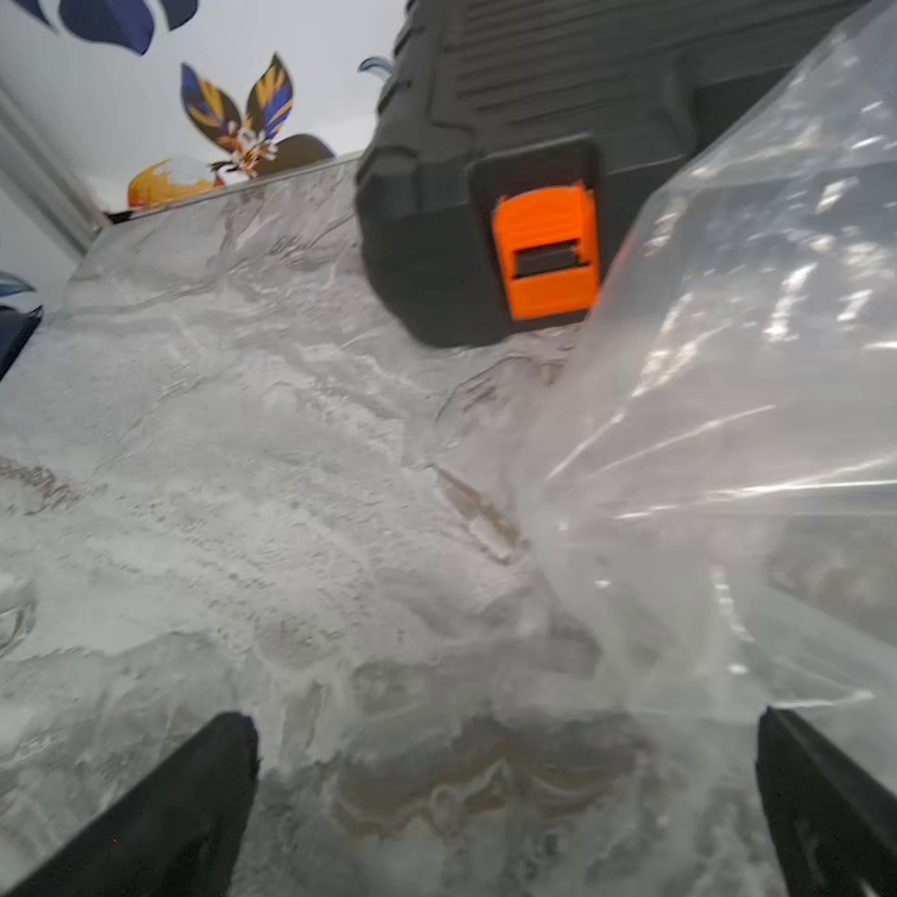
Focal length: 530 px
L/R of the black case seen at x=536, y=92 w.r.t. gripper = right
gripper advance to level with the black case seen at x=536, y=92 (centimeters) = 18
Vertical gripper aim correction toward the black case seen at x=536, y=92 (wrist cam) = up
